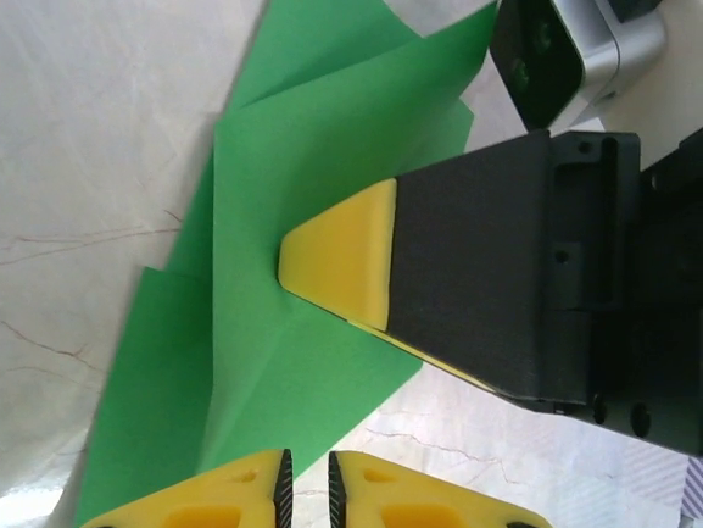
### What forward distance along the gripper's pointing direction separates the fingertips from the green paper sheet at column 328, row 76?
Roughly 84mm ahead of the tips.

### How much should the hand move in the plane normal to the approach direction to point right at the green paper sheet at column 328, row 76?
Move the gripper 6mm to the right and 69mm up.

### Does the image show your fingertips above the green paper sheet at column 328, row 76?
No.

